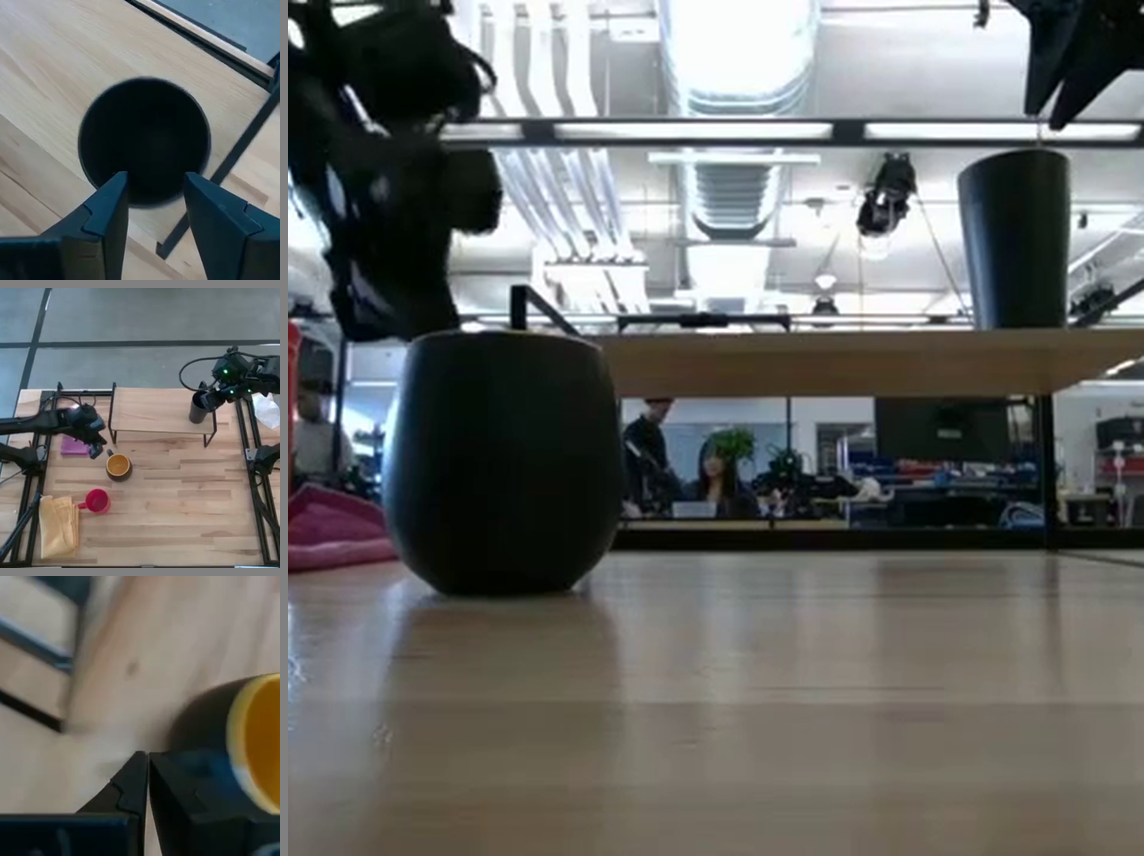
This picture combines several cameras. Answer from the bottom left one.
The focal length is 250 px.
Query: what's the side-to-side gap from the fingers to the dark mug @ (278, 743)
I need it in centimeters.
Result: I'd say 9.6 cm to the right.
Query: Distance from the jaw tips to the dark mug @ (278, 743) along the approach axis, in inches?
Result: 2.4 in.
